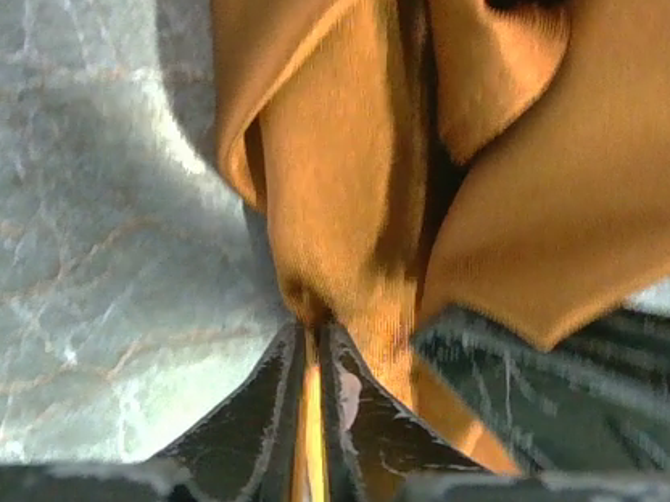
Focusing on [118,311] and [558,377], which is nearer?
[558,377]

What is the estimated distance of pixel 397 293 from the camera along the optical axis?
149 mm

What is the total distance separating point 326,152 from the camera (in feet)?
0.430

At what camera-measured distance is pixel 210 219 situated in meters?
0.137

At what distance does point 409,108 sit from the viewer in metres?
0.136

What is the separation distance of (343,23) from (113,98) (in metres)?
0.042

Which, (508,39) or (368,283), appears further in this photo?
(368,283)

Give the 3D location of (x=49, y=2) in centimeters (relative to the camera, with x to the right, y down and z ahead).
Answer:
(-4.5, -3.9, 10.9)

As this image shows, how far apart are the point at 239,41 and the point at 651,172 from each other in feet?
0.229

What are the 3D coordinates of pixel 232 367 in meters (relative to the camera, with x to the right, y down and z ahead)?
(-0.023, 0.026, 0.154)

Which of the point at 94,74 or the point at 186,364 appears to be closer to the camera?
the point at 94,74

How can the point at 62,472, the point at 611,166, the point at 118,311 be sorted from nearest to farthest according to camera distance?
the point at 62,472 → the point at 611,166 → the point at 118,311

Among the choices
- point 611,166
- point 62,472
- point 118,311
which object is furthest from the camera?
point 118,311

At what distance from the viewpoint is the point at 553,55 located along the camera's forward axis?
0.117m

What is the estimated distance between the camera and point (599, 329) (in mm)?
114

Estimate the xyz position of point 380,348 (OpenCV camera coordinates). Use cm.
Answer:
(1.0, 2.1, 15.1)

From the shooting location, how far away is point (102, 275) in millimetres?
132

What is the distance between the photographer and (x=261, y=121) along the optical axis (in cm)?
12.9

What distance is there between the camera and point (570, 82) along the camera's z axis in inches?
4.56

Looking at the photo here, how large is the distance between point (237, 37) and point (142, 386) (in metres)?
0.074

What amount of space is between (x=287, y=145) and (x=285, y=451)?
6.2 centimetres
